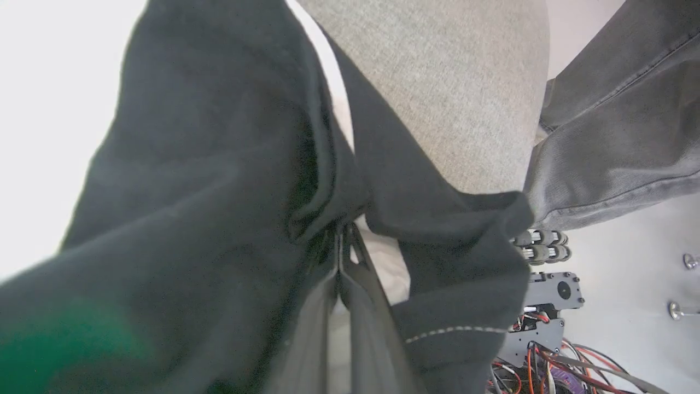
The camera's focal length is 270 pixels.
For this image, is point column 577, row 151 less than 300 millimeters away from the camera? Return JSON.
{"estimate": false}

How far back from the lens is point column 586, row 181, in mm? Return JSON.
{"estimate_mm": 474}

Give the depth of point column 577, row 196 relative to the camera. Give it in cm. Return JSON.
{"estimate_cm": 49.8}

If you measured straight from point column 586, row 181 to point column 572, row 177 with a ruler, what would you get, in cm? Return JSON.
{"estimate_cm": 2.6}

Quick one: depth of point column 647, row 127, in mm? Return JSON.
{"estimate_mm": 374}

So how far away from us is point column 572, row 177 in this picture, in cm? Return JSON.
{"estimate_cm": 49.8}

